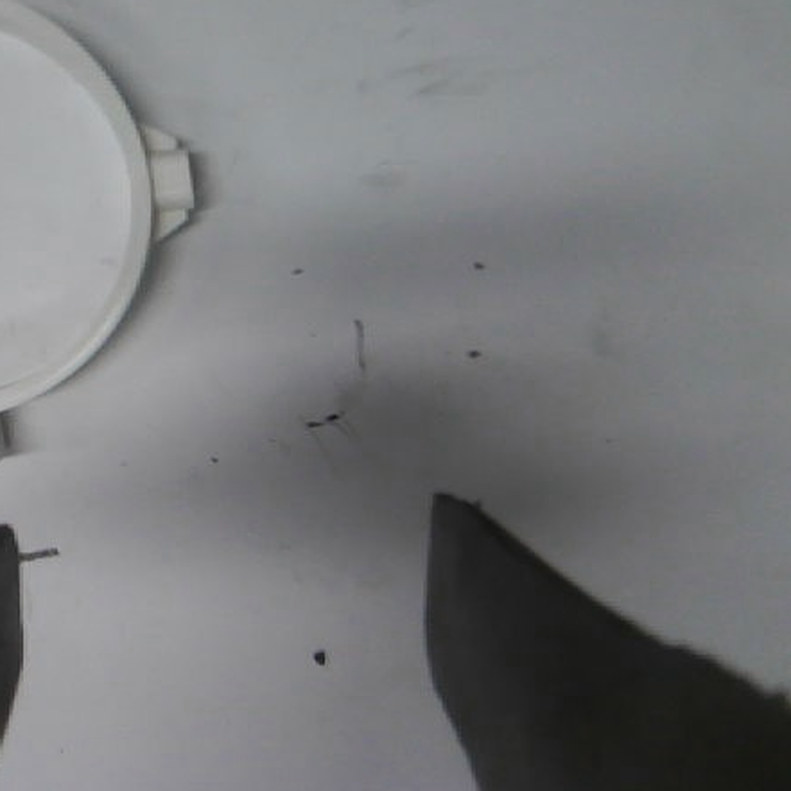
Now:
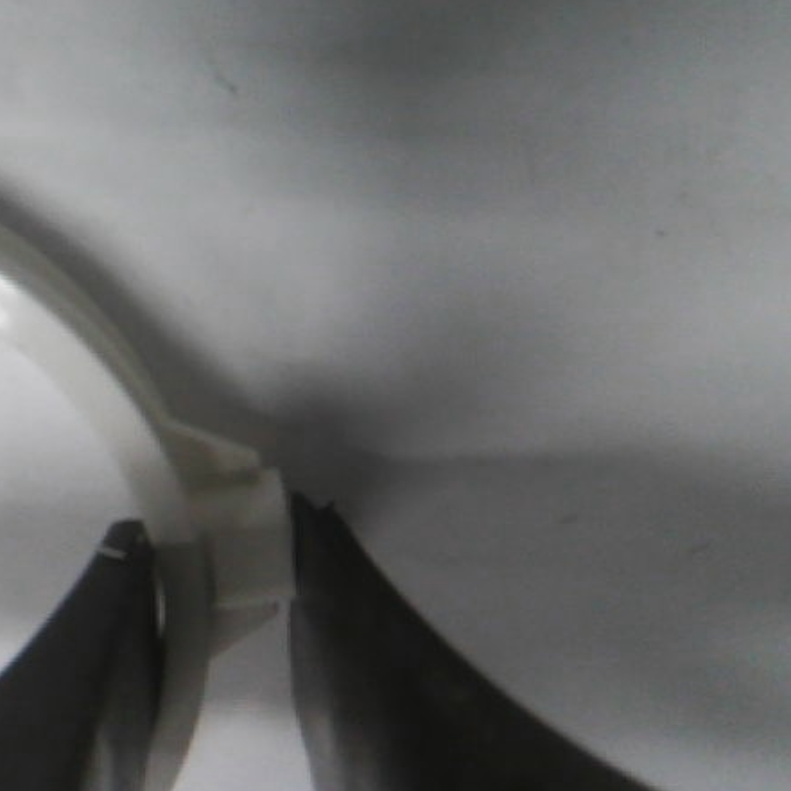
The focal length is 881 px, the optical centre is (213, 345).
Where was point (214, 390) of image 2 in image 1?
out of view
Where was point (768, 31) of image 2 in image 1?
out of view
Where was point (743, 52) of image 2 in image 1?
out of view
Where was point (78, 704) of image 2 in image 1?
on the gripper
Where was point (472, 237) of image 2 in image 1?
out of view
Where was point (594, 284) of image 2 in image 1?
out of view
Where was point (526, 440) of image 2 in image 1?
out of view
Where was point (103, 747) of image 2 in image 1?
on the gripper
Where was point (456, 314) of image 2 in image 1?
out of view
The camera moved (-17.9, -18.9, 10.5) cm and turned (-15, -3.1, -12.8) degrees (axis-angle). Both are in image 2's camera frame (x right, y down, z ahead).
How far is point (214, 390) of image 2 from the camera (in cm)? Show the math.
Match in image 1: out of view, so can't triangulate
Depth ~ 12.7 cm
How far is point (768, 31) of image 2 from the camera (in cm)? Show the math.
Match in image 1: out of view, so can't triangulate
Depth ~ 11.0 cm
